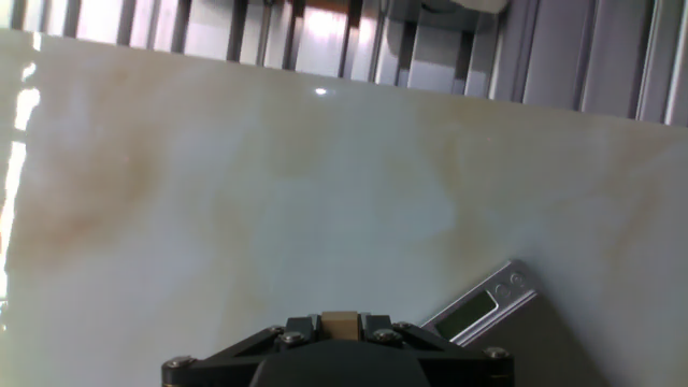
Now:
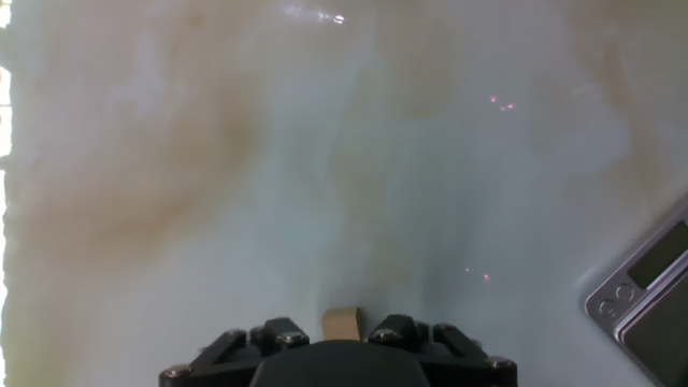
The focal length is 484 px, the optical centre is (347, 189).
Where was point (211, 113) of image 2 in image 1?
[120, 152]
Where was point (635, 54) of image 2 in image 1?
[469, 147]
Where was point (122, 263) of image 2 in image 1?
[36, 264]
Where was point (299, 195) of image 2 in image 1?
[183, 227]
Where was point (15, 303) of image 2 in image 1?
out of view
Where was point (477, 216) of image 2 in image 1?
[325, 263]
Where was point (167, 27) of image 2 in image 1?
[94, 79]
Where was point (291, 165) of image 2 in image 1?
[180, 202]
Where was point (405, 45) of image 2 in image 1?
[283, 117]
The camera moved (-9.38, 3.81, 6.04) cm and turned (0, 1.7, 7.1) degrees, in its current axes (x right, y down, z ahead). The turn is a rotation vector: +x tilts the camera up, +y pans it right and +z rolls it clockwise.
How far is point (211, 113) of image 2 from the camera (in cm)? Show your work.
In image 1: (120, 152)
Lens distortion: small
With the camera's turn undone = (120, 152) rotated by (0, -1.7, -7.1) degrees = (99, 181)
Parallax in x = 99 − 211 = -112 px
Pixels from centre = 99 − 347 = -248 px
Depth = (focal length × move right − pixels from centre × move ahead) / parallax = (484 × (-9.38) − (-248) × 6.04) / (-112) = (-4539.92 − (-1497.92)) / (-112) = -3042 / (-112) = 27.2 cm
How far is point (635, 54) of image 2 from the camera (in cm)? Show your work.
In image 1: (469, 147)
Lens distortion: small
With the camera's turn undone = (469, 147) rotated by (0, -1.7, -7.1) degrees = (448, 134)
Parallax in x = 448 − 635 = -187 px
Pixels from centre = 448 − 347 = 101 px
Depth = (focal length × move right − pixels from centre × move ahead) / parallax = (484 × (-9.38) − 101 × 6.04) / (-187) = (-4539.92 − 610.04) / (-187) = -5149.96 / (-187) = 27.5 cm
